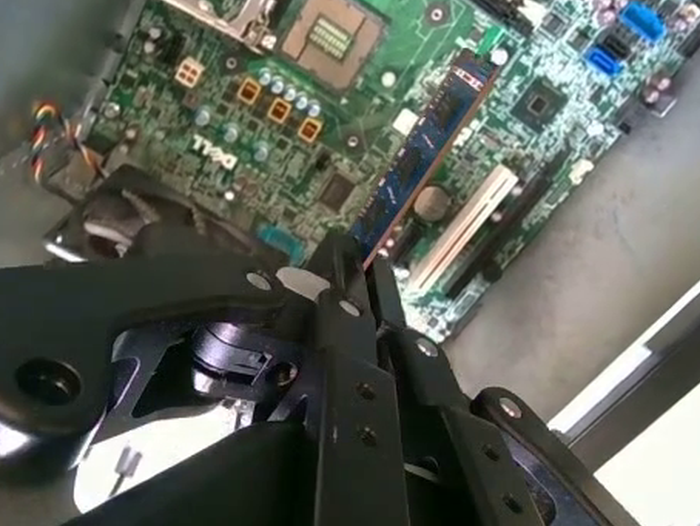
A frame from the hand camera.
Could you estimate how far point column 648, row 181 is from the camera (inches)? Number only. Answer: 11.9
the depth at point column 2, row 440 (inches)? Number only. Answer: 2.4
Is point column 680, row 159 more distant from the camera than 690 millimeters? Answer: No
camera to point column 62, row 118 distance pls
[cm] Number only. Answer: 28.1
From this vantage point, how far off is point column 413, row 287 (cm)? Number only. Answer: 36.2
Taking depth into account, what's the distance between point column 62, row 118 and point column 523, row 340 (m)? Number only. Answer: 0.254
